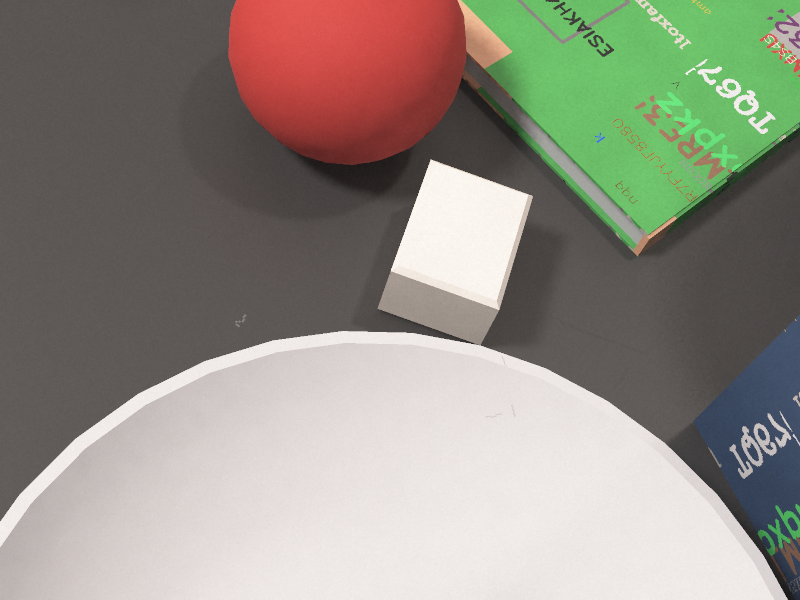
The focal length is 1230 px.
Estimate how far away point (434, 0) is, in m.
0.305
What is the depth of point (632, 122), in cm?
35.3
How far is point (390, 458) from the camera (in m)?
0.287
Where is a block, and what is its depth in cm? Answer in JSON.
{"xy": [456, 253], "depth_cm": 30.6}
